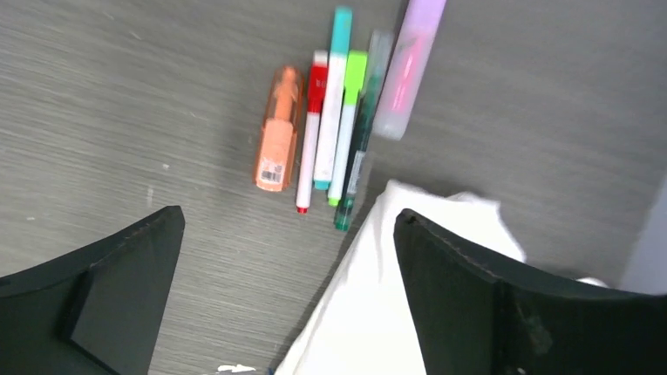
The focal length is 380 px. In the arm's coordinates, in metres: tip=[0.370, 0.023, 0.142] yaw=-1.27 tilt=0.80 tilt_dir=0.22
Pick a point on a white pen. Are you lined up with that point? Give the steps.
White pen: at (342, 21)
Going straight down, the gripper lands at: (274, 183)
Offset right in the image ≈ 0.046 m
Offset up in the image ≈ 0.109 m
Image right, in the arm's axes = (cos(yaw), sin(yaw)) = (cos(-1.27), sin(-1.27)) = (0.296, -0.955)
Image up, in the arm's axes = (-sin(yaw), cos(yaw)) = (0.955, 0.296)
Move = offset right × image right + offset up × image up = 0.046 × (0.296, -0.955) + 0.109 × (0.955, 0.296) = (0.118, -0.012) m
New position = tip + move = (0.370, 0.023) + (0.118, -0.012) = (0.488, 0.011) m
Length of the move = √(0.118² + (-0.012)²) = 0.119 m
Lined up (within 0.02 m)? 0.119 ≥ 0.02, so no
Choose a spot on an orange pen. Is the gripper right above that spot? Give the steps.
Orange pen: at (275, 154)
Going straight down, the gripper lands at: (274, 183)
Offset right in the image ≈ 0.001 m
Offset up in the image ≈ 0.020 m
Image right, in the arm's axes = (cos(yaw), sin(yaw)) = (cos(-1.27), sin(-1.27)) = (0.296, -0.955)
Image up, in the arm's axes = (-sin(yaw), cos(yaw)) = (0.955, 0.296)
Move = offset right × image right + offset up × image up = 0.001 × (0.296, -0.955) + 0.020 × (0.955, 0.296) = (0.019, 0.005) m
New position = tip + move = (0.370, 0.023) + (0.019, 0.005) = (0.389, 0.028) m
Length of the move = √(0.019² + 0.005²) = 0.01965 m
Lined up (within 0.02 m)? 0.01965 < 0.02, so yes
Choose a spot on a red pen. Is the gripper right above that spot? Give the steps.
Red pen: at (319, 71)
Going straight down, the gripper lands at: (274, 183)
Offset right in the image ≈ 0.031 m
Offset up in the image ≈ 0.075 m
Image right, in the arm's axes = (cos(yaw), sin(yaw)) = (cos(-1.27), sin(-1.27)) = (0.296, -0.955)
Image up, in the arm's axes = (-sin(yaw), cos(yaw)) = (0.955, 0.296)
Move = offset right × image right + offset up × image up = 0.031 × (0.296, -0.955) + 0.075 × (0.955, 0.296) = (0.081, -0.007) m
New position = tip + move = (0.370, 0.023) + (0.081, -0.007) = (0.451, 0.016) m
Length of the move = √(0.081² + (-0.007)²) = 0.081 m
Lined up (within 0.02 m)? 0.081 ≥ 0.02, so no
